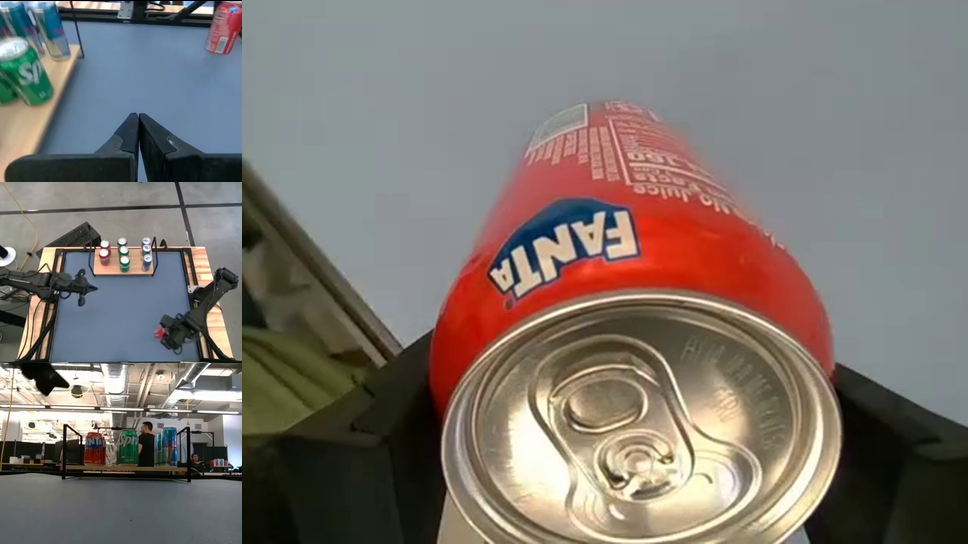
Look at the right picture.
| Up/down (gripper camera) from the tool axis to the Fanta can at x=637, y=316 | up |
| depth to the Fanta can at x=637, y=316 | 0.064 m |
